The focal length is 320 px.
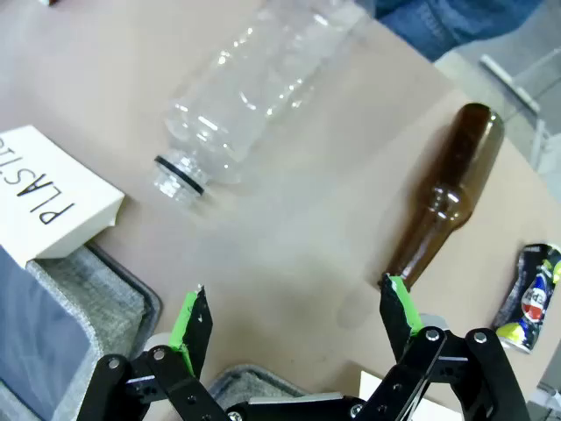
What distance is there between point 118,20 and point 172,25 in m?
0.063

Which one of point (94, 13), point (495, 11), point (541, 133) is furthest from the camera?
point (541, 133)

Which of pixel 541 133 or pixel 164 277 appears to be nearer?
pixel 164 277

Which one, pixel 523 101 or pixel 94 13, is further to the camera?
pixel 523 101

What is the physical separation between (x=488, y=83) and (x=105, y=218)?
1805 mm

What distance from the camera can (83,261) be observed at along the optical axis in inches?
7.74

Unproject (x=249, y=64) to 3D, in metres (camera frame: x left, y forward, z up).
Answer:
(0.029, 0.265, 0.137)

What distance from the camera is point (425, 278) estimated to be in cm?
26.6

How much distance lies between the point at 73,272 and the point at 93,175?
0.073 metres

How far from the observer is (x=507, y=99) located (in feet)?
4.403

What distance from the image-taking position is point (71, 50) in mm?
246

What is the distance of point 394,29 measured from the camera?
0.318 meters

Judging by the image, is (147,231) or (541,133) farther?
(541,133)

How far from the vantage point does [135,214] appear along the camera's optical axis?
0.242m

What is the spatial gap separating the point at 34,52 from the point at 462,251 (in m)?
0.496

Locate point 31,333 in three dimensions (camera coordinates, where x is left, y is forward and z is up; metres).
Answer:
(0.227, 0.212, -0.106)

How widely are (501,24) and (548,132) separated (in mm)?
1769

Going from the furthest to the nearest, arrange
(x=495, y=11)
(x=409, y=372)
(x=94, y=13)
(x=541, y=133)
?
(x=541, y=133)
(x=94, y=13)
(x=495, y=11)
(x=409, y=372)

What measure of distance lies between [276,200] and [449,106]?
20.8cm

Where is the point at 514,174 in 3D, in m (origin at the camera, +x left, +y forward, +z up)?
(-0.266, 0.293, 0.049)

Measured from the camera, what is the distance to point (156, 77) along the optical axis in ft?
0.834

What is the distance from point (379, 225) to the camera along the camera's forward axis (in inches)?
10.44

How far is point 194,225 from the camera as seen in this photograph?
0.810 ft
